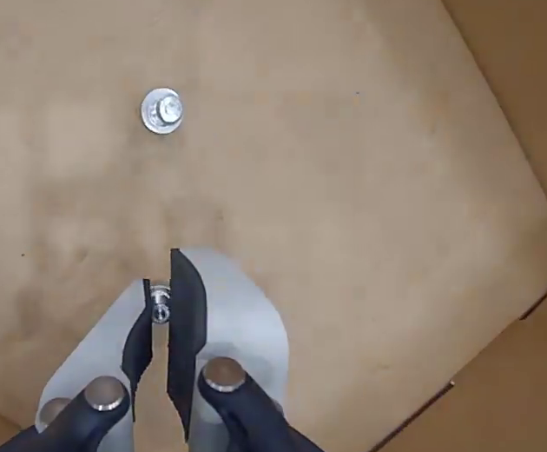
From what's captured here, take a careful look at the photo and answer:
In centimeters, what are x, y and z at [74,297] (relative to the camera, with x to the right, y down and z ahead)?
(-6.9, 2.6, 13.4)

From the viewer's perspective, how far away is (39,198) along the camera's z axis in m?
0.122

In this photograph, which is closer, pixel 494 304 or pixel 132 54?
pixel 132 54

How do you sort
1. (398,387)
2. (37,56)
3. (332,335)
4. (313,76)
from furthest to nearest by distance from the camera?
(398,387) > (332,335) > (313,76) > (37,56)

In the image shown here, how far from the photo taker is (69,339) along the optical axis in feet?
0.448

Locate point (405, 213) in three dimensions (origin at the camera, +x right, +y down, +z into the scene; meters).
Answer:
(0.049, -0.003, 0.176)

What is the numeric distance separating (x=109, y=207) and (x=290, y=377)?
0.338 ft

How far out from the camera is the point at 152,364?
5.98 inches

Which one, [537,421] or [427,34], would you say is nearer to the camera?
[427,34]

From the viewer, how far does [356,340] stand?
183 mm

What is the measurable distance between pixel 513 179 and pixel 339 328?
9.3 cm

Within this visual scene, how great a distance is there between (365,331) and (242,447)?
4.70 inches

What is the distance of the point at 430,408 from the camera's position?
20.6cm

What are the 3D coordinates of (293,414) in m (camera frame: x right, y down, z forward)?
(0.008, 0.083, 0.181)

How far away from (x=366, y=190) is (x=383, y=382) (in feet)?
0.288

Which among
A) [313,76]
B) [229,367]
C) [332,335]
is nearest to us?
[229,367]

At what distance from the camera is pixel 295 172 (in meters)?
0.154

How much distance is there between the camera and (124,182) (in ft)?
0.432

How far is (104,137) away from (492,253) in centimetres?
16.6

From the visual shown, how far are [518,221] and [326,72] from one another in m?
0.109

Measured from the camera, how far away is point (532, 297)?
214 mm

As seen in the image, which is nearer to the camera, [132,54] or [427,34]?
[132,54]

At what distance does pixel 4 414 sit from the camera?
13.2cm
